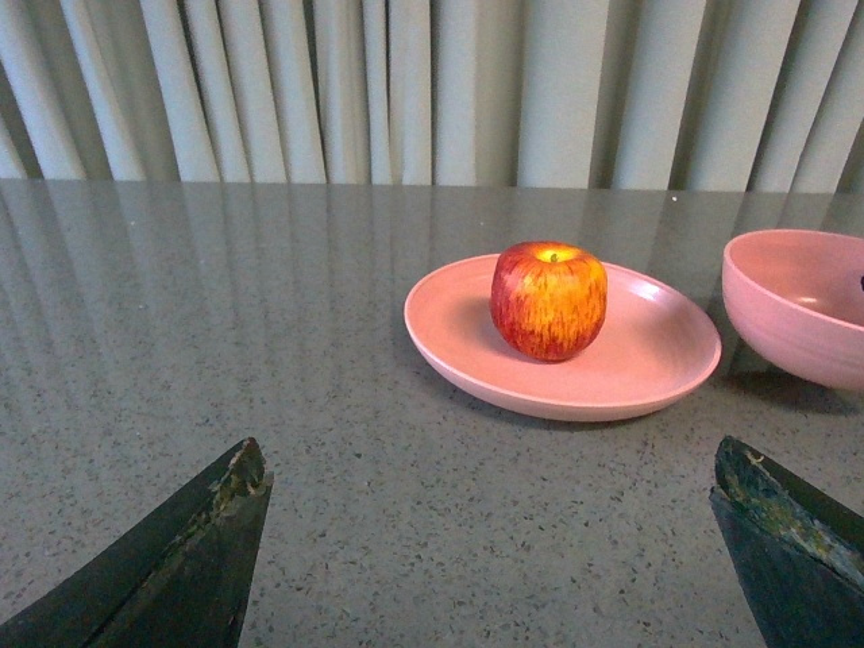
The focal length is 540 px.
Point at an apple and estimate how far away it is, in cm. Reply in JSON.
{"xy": [550, 301], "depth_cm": 29.9}
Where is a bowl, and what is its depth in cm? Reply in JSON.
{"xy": [797, 311], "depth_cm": 26.9}
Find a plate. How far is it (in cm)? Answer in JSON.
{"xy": [635, 371], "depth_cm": 32.9}
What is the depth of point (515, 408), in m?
0.277
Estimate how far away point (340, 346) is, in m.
0.358
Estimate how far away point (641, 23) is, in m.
0.638
